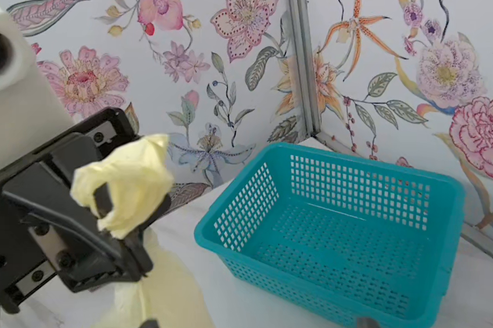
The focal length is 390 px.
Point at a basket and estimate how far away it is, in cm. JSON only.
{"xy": [336, 229], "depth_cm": 69.7}
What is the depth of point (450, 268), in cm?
47.2
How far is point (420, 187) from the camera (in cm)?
62.5
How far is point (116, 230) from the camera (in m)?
0.147
